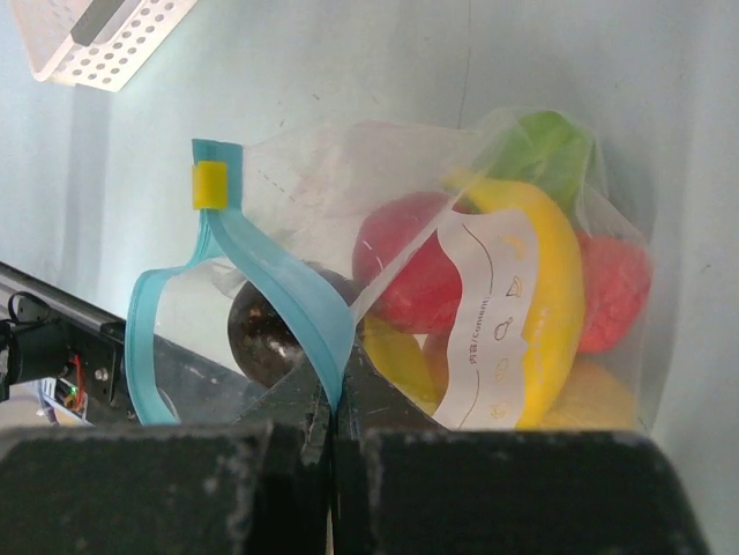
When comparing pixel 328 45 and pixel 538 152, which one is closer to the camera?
pixel 538 152

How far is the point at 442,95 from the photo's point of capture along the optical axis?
13.30 inches

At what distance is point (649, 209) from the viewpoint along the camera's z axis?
28.6 centimetres

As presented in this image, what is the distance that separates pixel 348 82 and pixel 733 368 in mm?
301

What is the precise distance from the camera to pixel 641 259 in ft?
0.940

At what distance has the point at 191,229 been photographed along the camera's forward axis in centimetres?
45.5

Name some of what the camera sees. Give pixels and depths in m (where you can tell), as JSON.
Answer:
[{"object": "light blue zipper", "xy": [289, 282]}, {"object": "white slotted basket", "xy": [91, 41], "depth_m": 0.401}, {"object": "yellow slider", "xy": [209, 185]}, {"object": "zip-top bag", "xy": [341, 174], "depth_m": 0.375}]

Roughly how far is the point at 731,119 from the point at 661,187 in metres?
0.044

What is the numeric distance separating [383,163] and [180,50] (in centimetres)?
24.5

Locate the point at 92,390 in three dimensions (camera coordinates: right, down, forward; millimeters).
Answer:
(-305, 124, 525)

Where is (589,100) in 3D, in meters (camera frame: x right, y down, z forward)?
(0.128, -0.104, 0.297)

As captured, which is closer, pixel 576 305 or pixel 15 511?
pixel 15 511

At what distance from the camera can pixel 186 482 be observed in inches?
1.24

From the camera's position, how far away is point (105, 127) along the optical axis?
1.668ft

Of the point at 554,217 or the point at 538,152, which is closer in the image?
the point at 554,217

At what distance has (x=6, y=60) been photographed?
0.595 m

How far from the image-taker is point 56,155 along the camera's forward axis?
553 millimetres

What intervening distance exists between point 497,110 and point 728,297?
164mm
